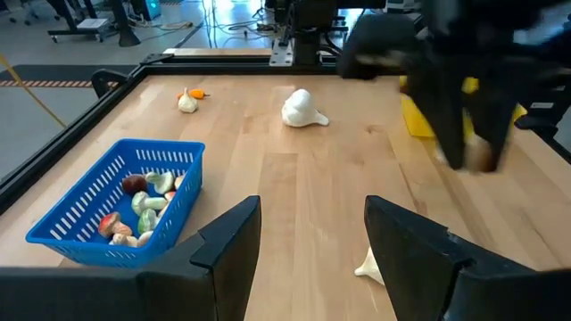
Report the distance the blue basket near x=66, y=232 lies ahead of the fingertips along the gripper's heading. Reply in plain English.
Measured along the approach axis, the fingertips are short of the blue basket near x=66, y=232 by 14.0 cm.
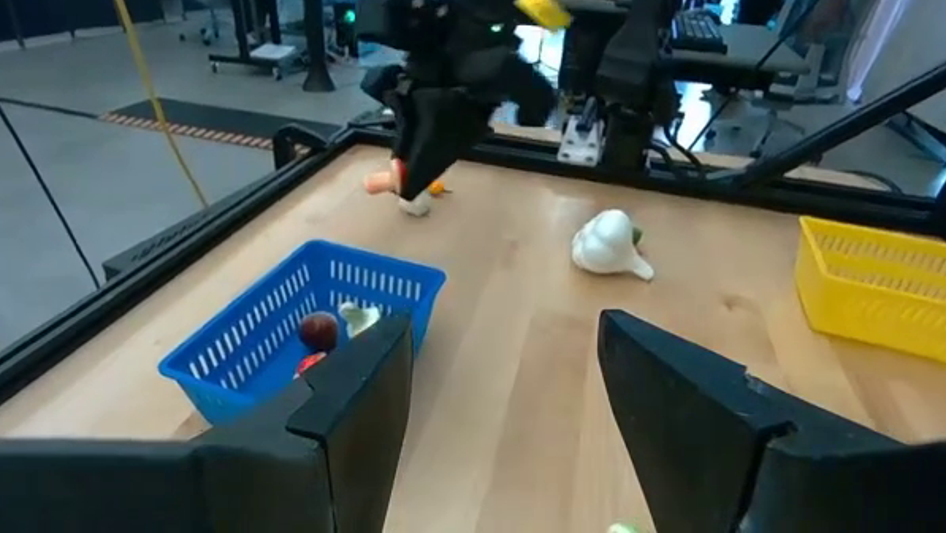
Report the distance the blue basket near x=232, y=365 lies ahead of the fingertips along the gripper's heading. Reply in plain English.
Measured along the approach axis, the fingertips are short of the blue basket near x=232, y=365 by 18.0 cm.
